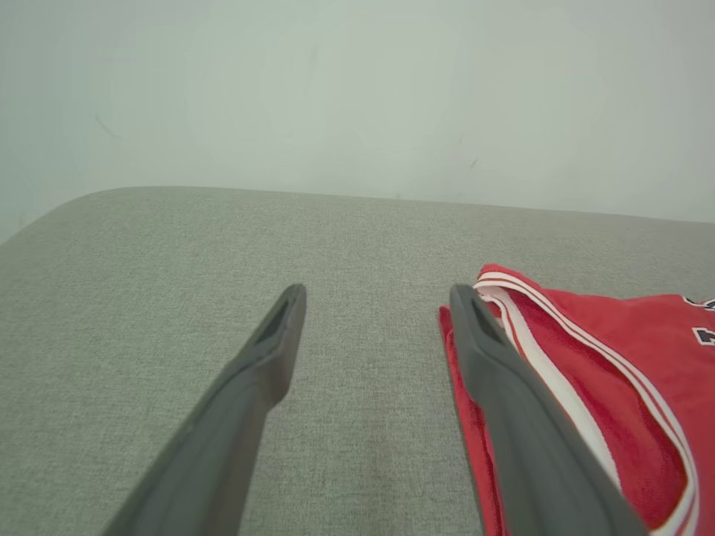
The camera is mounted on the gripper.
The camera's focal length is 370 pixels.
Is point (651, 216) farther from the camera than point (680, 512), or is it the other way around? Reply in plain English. Looks like point (651, 216).
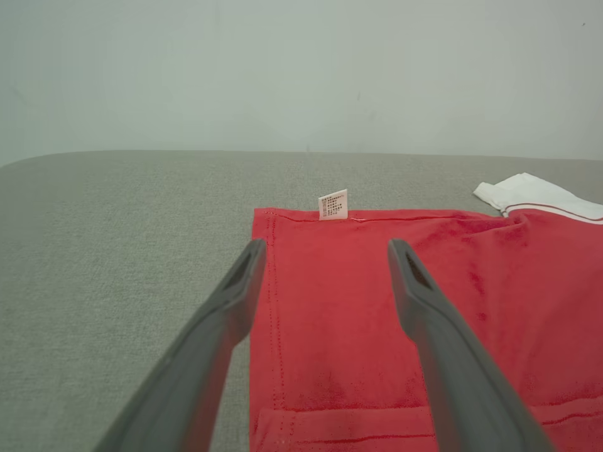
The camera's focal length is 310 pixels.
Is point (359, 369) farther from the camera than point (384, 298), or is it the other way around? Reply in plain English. Looks like point (384, 298).
